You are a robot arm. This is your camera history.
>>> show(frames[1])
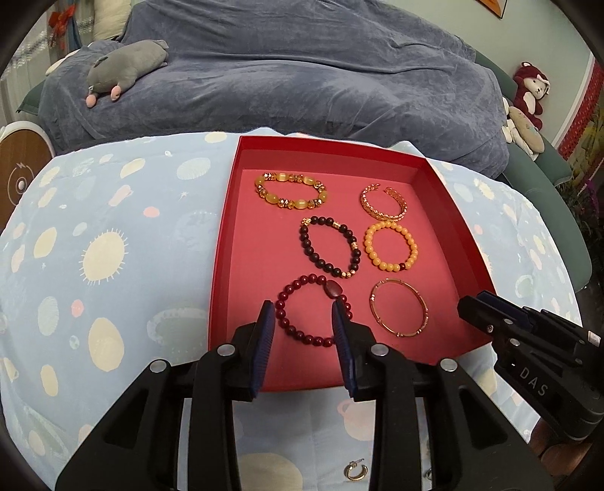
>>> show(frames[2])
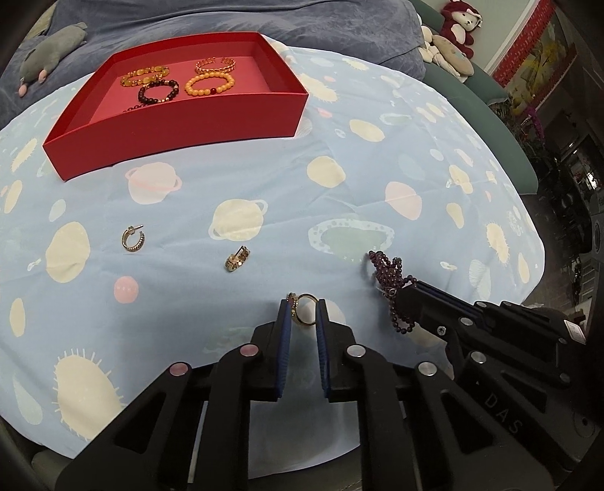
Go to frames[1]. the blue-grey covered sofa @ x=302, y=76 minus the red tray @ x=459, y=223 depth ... 44.3 cm
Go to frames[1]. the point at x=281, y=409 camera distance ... 13.7 cm
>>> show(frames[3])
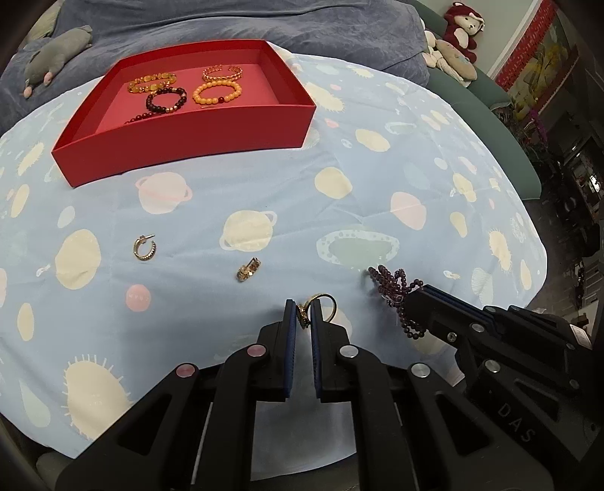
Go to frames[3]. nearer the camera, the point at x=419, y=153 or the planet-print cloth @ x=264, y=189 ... the planet-print cloth @ x=264, y=189
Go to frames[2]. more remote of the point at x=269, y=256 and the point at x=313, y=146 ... the point at x=313, y=146
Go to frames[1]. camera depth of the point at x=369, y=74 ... 84.2 cm
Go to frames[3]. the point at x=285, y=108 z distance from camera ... 16.5 cm
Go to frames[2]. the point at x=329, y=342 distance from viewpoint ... 8.5 cm
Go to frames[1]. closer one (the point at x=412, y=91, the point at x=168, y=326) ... the point at x=168, y=326
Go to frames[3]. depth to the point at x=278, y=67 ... 22.9 cm
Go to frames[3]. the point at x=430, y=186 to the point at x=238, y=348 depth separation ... 11.8 cm
